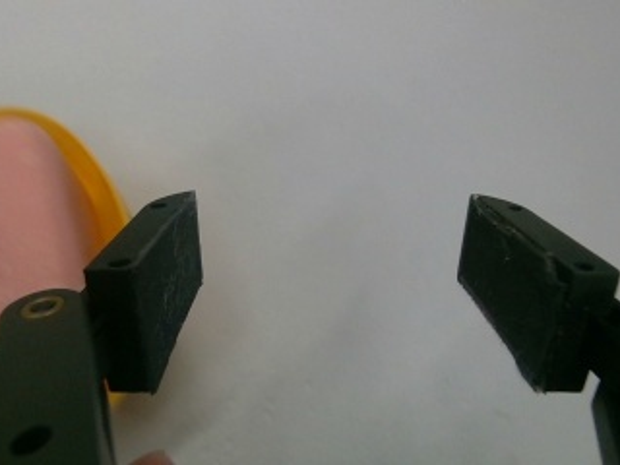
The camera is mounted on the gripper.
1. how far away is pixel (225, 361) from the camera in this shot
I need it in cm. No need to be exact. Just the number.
17
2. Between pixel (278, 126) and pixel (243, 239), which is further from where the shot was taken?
pixel (278, 126)
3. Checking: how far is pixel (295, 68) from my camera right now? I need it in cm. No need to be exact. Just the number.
25
